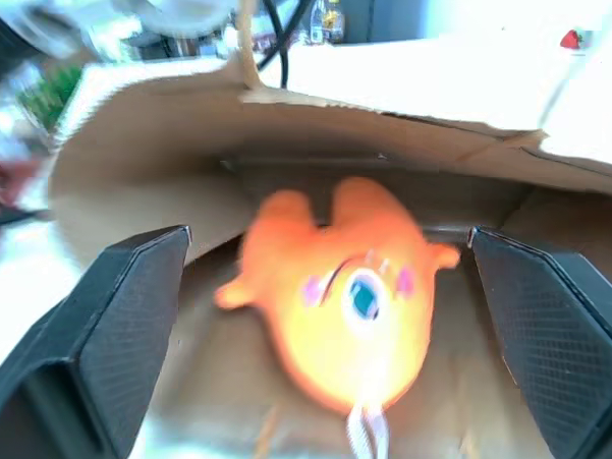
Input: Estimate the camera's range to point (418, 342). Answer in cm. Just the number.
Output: 16.8
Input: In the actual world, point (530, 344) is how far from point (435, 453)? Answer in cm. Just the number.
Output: 9.8
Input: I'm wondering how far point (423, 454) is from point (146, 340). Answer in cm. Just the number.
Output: 12.4
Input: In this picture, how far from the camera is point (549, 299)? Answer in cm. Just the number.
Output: 7.0
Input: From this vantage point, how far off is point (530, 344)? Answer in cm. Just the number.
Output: 7.6
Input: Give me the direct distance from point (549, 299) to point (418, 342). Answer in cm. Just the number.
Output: 10.3
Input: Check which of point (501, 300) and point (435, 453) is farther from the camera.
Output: point (435, 453)
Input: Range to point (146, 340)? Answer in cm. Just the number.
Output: 7.4
